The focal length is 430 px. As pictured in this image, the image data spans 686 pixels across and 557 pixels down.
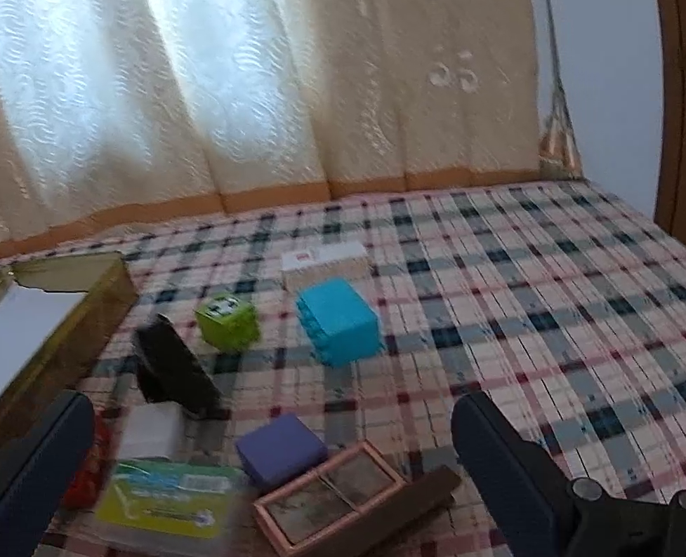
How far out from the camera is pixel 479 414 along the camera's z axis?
0.096 m

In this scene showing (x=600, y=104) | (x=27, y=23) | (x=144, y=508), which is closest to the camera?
(x=144, y=508)

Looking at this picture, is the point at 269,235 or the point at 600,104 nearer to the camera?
the point at 269,235

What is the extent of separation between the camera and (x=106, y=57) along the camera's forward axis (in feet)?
1.457

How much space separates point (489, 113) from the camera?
0.527 metres

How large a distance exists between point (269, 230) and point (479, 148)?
0.307 meters

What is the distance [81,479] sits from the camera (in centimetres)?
19.7

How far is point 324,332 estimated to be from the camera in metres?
0.293

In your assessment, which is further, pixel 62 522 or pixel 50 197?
pixel 50 197

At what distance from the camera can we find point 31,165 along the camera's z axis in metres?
0.495

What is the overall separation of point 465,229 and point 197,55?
38.3 centimetres

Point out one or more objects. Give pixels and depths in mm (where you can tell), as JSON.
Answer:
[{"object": "green cube", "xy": [227, 322], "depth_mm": 313}, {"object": "white box", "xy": [324, 261], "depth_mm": 385}, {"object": "white block", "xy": [150, 429], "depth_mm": 234}, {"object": "purple cube", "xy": [280, 450], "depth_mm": 221}, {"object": "clear plastic case", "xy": [170, 510]}, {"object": "cyan brick", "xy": [338, 320], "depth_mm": 300}]

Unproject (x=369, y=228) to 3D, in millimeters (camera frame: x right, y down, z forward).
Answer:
(32, -58, 504)

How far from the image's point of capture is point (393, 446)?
0.240 m

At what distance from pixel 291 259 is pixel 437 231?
17.6 cm

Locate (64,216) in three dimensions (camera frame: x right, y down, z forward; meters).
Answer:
(-0.421, -0.095, 0.554)

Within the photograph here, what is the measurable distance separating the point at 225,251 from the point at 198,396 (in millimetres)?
254

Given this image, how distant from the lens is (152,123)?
493mm
